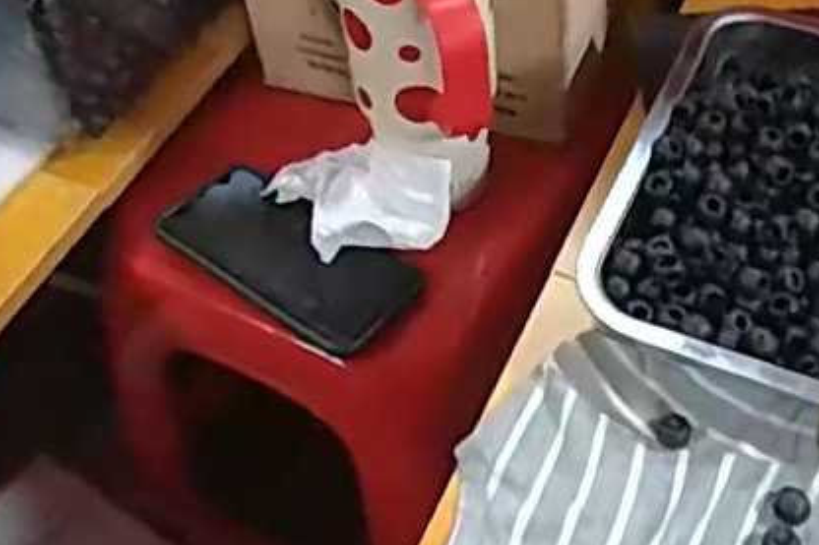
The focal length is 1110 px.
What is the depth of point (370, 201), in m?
0.660
